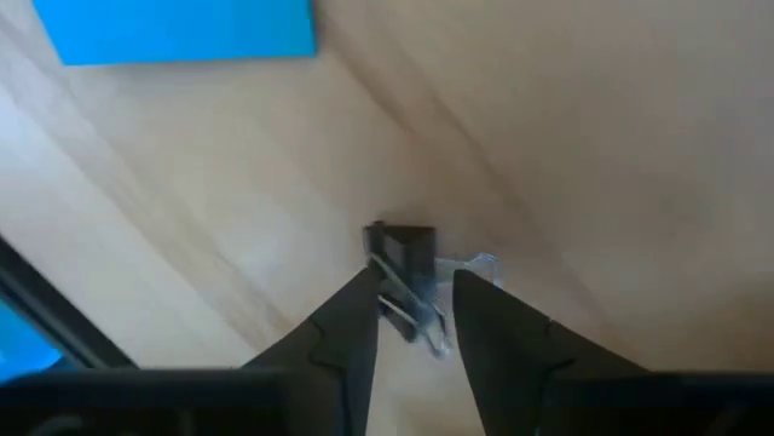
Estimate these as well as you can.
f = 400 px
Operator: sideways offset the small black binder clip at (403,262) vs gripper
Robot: 0.006 m to the left
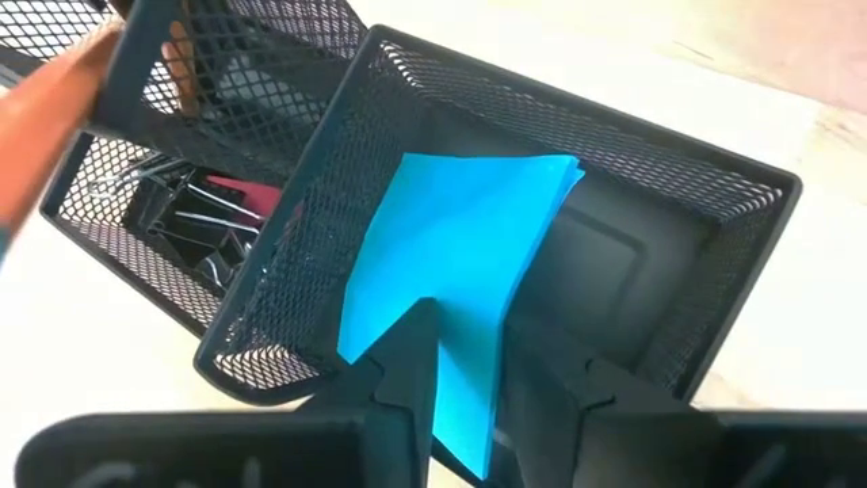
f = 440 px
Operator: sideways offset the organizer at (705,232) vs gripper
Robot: 0.070 m to the right
